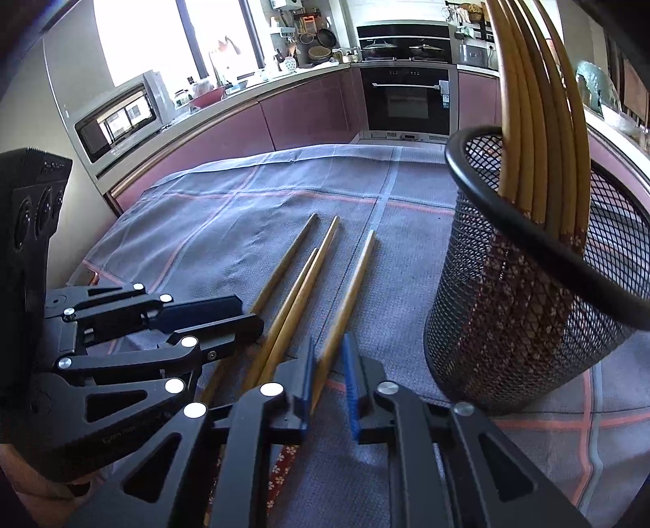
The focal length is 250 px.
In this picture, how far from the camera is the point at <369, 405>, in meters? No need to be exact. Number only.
0.07

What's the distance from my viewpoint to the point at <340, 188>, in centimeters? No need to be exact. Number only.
22

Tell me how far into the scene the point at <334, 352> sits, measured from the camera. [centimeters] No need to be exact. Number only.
12

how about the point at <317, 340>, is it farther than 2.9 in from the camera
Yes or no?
Yes

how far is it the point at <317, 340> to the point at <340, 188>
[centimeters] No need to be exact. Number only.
15

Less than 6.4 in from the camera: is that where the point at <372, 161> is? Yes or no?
No

